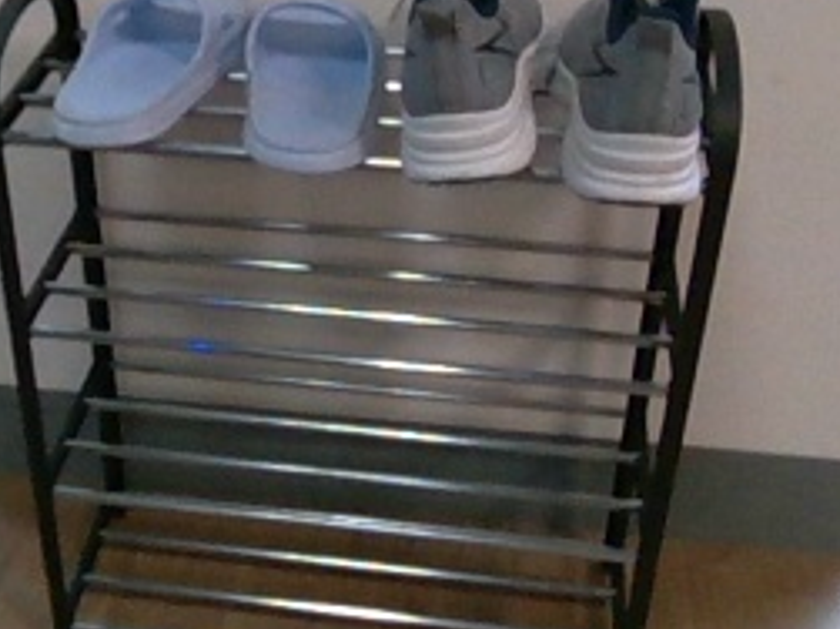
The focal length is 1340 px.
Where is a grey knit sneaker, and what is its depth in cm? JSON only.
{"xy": [473, 55], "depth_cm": 79.2}
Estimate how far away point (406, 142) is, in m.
0.832
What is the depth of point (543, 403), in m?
1.169
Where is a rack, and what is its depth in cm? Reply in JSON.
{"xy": [353, 439], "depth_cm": 122.6}
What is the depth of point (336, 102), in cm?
84.5
